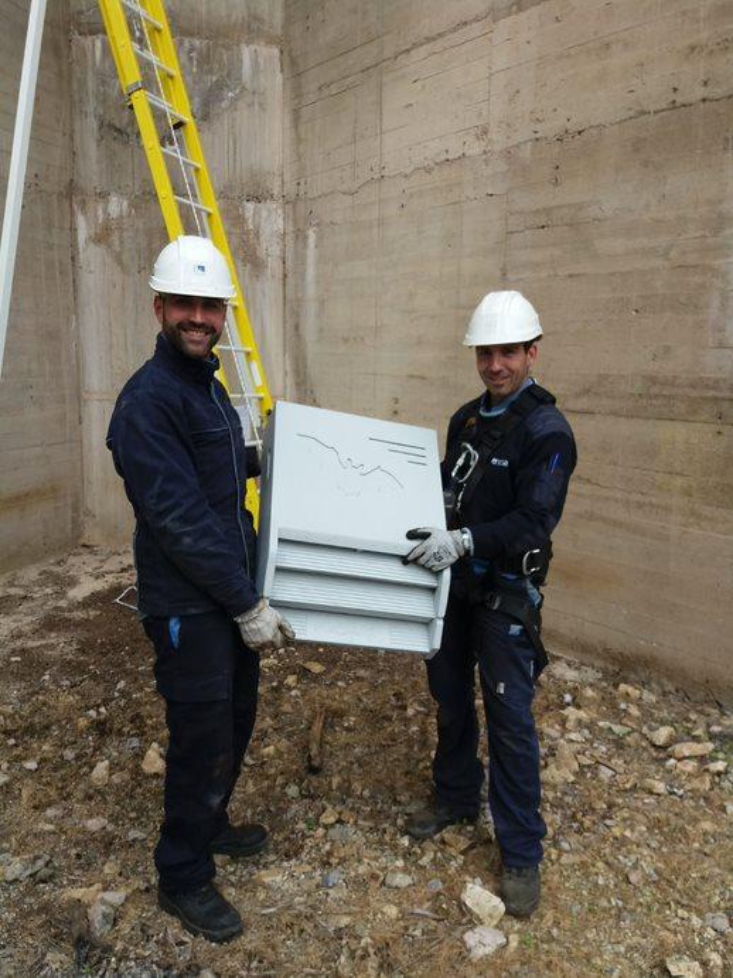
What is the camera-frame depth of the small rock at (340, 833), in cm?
247.5
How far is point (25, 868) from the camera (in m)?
2.26
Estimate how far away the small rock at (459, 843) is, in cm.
241.8
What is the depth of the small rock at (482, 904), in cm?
210.9
